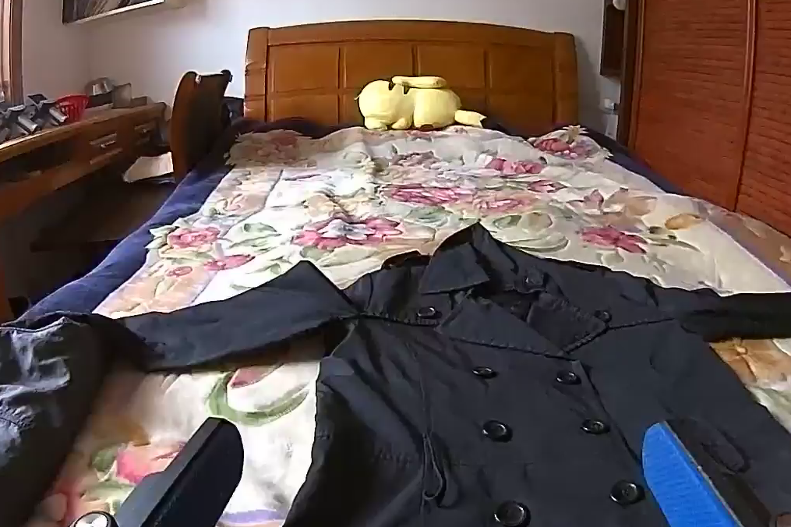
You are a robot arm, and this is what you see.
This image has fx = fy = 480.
Question: What depth would a depth sensor at the camera report for the yellow plush toy? Give it in metres.
Answer: Approximately 1.63 m.

Question: When you look at this photo, can you tell me which of the two, the floral bedspread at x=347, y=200 or the wooden headboard at x=520, y=77, is positioned farther away from the camera that took it?
Answer: The wooden headboard is farther.

Question: longest dimension the yellow plush toy
Give it in metres.
Answer: About 0.36 m, I think.

